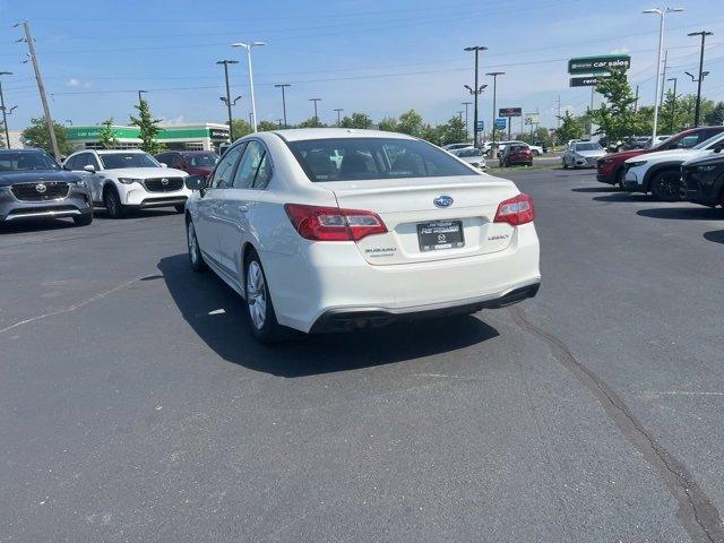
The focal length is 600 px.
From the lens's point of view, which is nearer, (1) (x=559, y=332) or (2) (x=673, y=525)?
(2) (x=673, y=525)

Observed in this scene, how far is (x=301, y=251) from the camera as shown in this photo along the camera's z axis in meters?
3.86

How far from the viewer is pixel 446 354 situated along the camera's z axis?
4402 mm

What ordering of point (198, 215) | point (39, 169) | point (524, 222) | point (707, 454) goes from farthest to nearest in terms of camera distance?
point (39, 169) → point (198, 215) → point (524, 222) → point (707, 454)

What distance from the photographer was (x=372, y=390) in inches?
151

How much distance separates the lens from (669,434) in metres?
3.16

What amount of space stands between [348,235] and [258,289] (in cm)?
115

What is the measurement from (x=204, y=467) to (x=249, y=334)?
2.05 meters

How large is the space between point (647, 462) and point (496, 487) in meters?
0.79

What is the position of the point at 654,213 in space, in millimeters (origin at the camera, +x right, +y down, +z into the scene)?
(5743, -1144, 11789)

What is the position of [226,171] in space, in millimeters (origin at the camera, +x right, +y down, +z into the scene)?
(-1335, -989, 5930)

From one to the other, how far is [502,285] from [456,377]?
0.74 meters

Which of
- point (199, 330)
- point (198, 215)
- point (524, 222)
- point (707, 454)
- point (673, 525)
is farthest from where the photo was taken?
point (198, 215)

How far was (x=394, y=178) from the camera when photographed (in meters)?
4.35

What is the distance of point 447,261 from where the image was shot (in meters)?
3.99

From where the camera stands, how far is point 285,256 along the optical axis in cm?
402

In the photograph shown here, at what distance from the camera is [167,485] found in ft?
9.41

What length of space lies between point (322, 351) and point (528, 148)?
40.2 m

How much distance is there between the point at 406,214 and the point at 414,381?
3.60 feet

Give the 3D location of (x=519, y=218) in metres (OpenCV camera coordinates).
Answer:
(1.15, -0.38, 4.36)

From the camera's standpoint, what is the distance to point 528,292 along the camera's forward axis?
175 inches

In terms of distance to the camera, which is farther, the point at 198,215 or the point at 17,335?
the point at 198,215

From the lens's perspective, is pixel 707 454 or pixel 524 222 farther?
pixel 524 222
